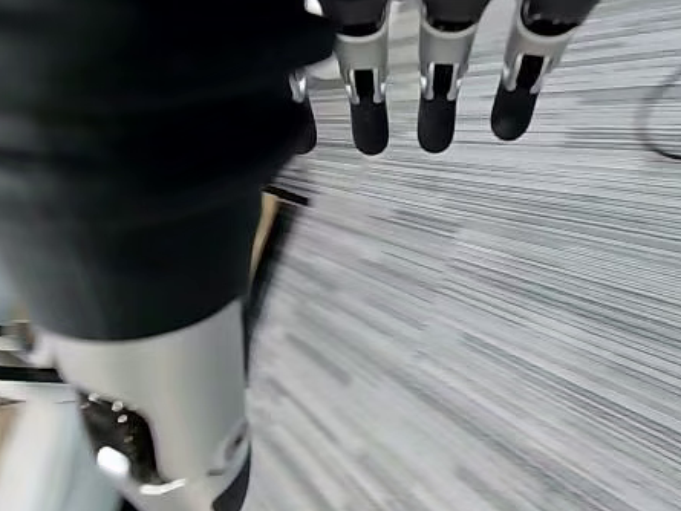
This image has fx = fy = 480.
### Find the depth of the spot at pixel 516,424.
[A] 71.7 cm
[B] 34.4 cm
A

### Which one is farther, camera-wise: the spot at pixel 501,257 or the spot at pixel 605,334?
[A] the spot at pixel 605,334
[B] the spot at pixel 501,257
B

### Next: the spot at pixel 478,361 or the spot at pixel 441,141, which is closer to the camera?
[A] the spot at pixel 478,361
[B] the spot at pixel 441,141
B

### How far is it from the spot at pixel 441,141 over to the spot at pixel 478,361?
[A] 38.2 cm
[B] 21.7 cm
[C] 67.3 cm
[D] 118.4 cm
C

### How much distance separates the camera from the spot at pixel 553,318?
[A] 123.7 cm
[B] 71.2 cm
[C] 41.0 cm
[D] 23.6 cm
B

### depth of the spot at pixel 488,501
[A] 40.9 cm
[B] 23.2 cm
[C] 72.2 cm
C

